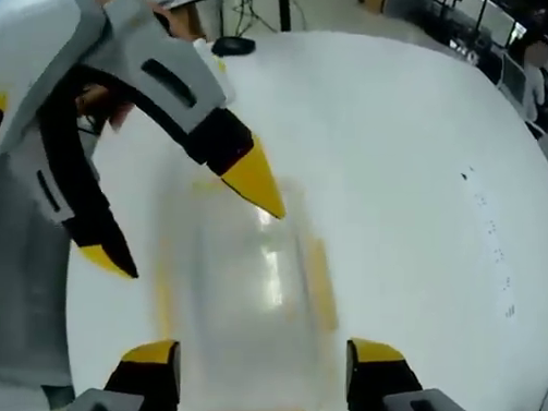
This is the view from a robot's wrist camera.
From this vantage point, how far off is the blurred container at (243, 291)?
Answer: The camera is 20.5 cm from the blurred container at (243, 291).
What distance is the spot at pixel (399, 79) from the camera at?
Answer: It's 37.4 cm away.
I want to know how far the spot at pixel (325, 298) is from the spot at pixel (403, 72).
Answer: Close to 49.5 cm.
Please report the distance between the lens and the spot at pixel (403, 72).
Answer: Estimated at 39.1 cm.
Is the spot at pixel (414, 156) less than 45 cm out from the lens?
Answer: yes
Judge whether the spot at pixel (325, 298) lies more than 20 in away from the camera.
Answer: no
